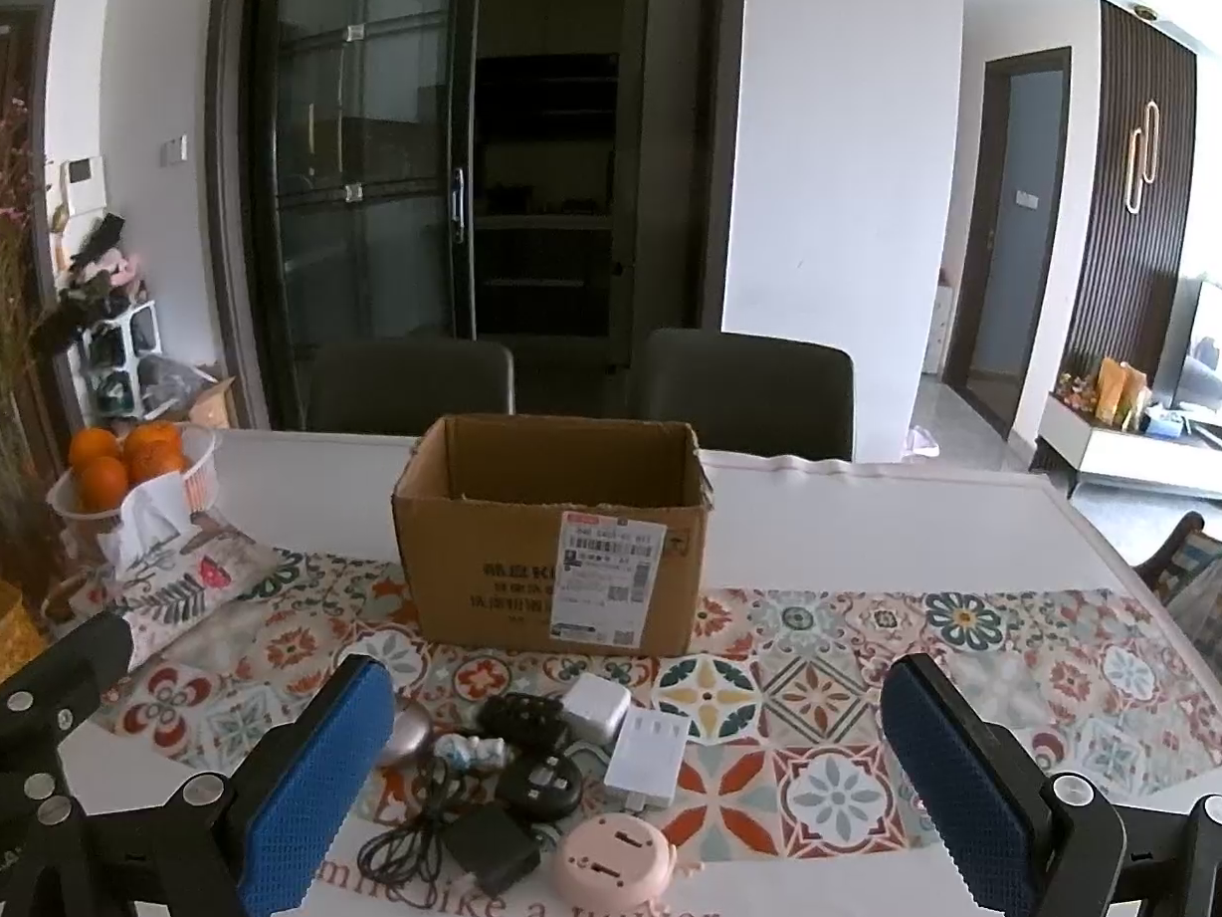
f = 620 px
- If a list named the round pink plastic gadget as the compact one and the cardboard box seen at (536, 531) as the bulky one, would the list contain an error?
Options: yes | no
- no
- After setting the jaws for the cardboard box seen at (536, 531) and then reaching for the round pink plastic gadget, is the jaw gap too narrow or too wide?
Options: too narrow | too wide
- too wide
